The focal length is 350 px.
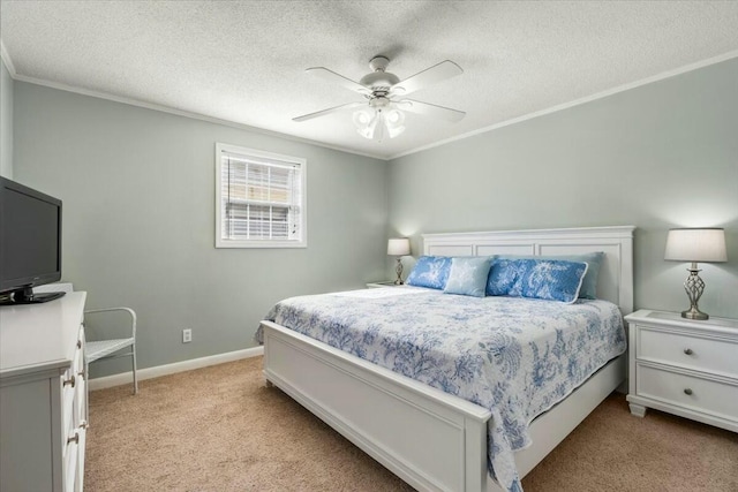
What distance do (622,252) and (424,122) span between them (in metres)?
2.12

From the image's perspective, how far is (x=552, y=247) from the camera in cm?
313

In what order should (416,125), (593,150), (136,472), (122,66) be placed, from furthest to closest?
1. (416,125)
2. (593,150)
3. (122,66)
4. (136,472)

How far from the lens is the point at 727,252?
232cm

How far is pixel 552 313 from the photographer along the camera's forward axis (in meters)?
2.14

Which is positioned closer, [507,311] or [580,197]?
[507,311]

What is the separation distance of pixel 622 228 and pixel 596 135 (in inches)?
32.8

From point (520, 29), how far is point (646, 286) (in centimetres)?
212

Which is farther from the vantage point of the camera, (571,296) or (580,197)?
(580,197)

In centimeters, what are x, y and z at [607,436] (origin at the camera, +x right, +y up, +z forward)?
(146, -117, 212)

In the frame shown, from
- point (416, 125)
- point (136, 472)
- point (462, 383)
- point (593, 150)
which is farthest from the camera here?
point (416, 125)

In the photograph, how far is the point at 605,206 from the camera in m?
2.89

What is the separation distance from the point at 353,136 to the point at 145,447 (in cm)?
334

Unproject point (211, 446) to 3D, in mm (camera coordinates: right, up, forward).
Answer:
(-931, -1187, 2043)

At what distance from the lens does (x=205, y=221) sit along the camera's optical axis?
340 cm

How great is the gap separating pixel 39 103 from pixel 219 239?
5.44ft

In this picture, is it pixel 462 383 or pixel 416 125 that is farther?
pixel 416 125

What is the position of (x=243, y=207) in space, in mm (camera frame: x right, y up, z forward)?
(-1336, 406, 3689)

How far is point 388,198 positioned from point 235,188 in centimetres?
212

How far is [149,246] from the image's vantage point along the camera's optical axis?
3.08 m

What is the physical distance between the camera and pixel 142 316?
120 inches

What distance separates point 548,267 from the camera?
274 centimetres

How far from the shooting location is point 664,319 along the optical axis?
2.28 metres
